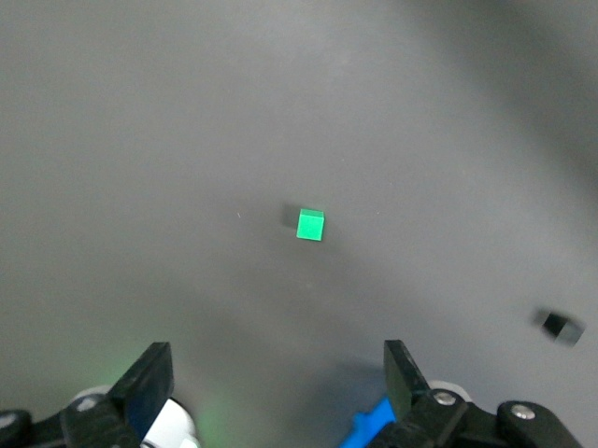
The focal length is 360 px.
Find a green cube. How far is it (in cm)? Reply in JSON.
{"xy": [310, 226], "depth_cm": 53.2}
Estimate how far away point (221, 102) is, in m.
0.514
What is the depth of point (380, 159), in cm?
52.9
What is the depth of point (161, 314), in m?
0.620
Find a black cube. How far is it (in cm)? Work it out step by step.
Pixel: (562, 328)
Opposite edges: (556, 340), (569, 316)
Span in the image = √((569 - 556)² + (340 - 316)²) = 27 px
Actual span ≈ 4.3 cm
Distance = focal length · actual span / span in the image = 360 · 4.3 / 27 = 57.3 cm
